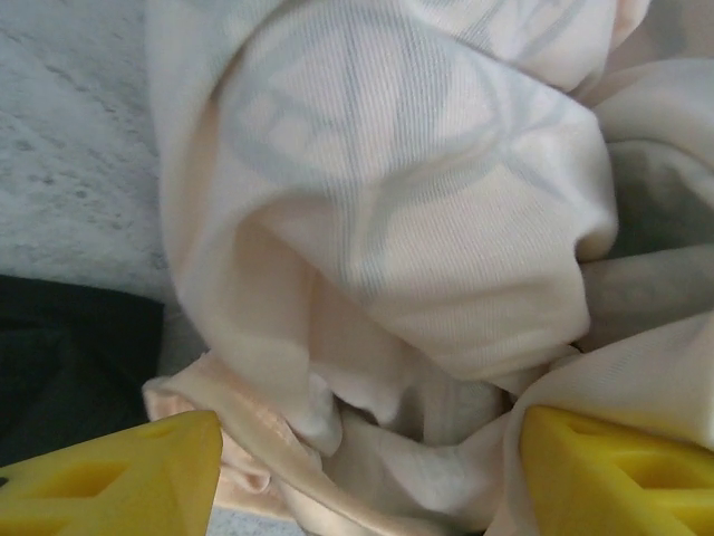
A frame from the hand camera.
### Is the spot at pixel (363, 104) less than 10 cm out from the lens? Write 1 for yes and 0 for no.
1

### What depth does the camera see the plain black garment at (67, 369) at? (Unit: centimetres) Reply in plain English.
The depth of the plain black garment at (67, 369) is 11.0 cm.

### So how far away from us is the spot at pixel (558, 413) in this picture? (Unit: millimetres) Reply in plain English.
The spot at pixel (558, 413) appears at a camera distance of 84 mm.

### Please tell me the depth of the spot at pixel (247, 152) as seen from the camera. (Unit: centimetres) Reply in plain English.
The camera sees the spot at pixel (247, 152) at a depth of 6.8 cm.

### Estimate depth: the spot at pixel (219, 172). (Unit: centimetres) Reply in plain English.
From the viewpoint of this photo, the spot at pixel (219, 172) is 7.1 cm away.

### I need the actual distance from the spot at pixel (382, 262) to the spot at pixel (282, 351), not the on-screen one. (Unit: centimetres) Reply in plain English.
Measured in 3D, the distance from the spot at pixel (382, 262) to the spot at pixel (282, 351) is 3.2 cm.

